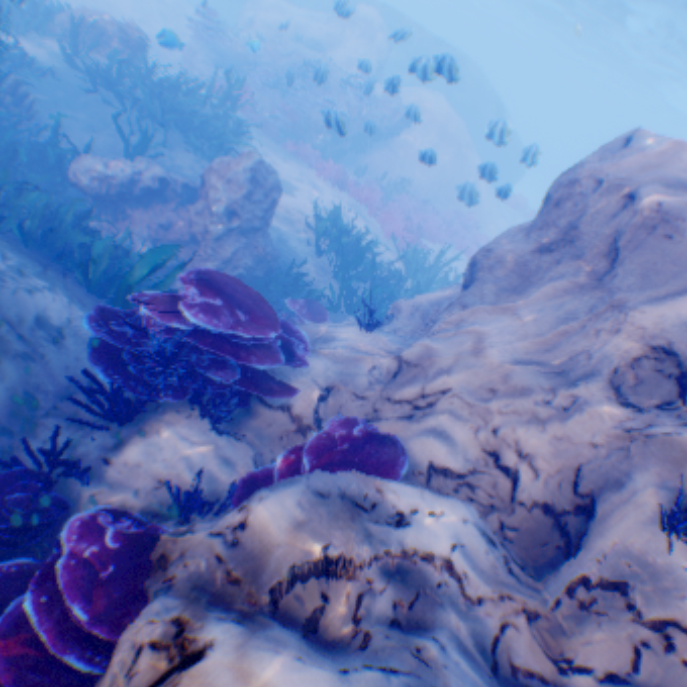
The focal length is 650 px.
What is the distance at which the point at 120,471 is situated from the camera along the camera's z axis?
16.6 ft

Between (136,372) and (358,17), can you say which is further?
(358,17)

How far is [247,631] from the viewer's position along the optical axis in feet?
9.73

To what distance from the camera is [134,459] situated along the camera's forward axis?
5.13 meters

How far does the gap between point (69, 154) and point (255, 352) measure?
26.6 ft

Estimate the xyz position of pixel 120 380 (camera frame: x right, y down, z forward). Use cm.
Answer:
(-186, 31, 544)

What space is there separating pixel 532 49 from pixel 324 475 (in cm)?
8232

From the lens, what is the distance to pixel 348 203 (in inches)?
758

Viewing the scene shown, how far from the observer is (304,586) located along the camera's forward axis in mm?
3656

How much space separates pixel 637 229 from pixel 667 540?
366cm

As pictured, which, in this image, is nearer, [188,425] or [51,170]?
[188,425]

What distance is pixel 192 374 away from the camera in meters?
5.87

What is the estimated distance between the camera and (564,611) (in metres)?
4.23

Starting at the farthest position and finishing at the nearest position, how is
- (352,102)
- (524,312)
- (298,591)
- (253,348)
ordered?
1. (352,102)
2. (524,312)
3. (253,348)
4. (298,591)

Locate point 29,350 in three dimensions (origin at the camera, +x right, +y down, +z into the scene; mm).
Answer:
(-2935, 61, 6108)

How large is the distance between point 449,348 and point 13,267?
4.88 meters

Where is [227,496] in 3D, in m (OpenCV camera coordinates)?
(-0.83, 1.09, 4.69)

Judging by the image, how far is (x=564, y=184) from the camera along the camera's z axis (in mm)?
8240

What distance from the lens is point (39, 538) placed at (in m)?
4.68

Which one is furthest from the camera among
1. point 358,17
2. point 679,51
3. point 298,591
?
point 679,51

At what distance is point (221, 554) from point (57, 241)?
7.13 metres

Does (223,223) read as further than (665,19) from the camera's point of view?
No

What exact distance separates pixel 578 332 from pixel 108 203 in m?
8.52
